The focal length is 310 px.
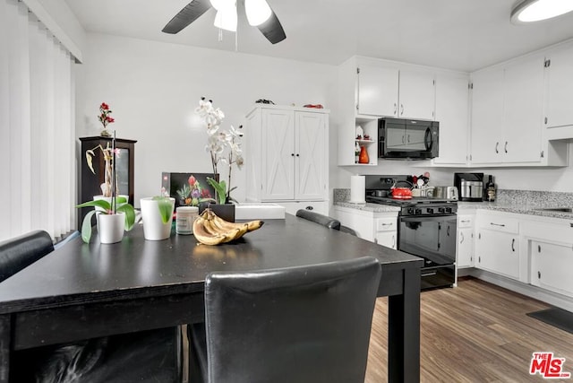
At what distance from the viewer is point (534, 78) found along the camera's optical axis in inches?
131

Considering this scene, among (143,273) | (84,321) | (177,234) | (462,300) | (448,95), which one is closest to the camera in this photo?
(84,321)

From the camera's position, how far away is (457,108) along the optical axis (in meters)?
3.96

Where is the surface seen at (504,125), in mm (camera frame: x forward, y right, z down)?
(3609, 2519, -766)

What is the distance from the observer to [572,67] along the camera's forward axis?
118 inches

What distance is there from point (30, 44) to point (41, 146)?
2.16ft

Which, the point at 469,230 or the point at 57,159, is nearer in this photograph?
the point at 57,159

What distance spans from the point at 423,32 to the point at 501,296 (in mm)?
2723

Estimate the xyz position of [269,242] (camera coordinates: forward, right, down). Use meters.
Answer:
(1.26, -0.07, 0.21)

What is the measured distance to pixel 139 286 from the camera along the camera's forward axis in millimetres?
754

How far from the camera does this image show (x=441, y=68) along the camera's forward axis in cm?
389

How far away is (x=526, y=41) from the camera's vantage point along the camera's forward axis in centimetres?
312

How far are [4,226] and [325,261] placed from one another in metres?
1.87

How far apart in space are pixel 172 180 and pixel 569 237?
3.53 m

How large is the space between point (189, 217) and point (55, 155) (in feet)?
5.55

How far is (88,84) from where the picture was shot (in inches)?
118

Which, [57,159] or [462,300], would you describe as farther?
[462,300]

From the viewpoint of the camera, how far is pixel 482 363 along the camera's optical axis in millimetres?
1982

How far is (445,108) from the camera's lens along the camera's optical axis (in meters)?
3.90

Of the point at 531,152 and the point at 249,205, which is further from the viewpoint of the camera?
the point at 531,152

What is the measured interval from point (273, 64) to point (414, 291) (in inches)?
128

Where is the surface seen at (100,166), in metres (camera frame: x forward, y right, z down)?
(2.61, -1.55, -0.21)

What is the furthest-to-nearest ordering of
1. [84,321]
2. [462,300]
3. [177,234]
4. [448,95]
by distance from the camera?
[448,95]
[462,300]
[177,234]
[84,321]
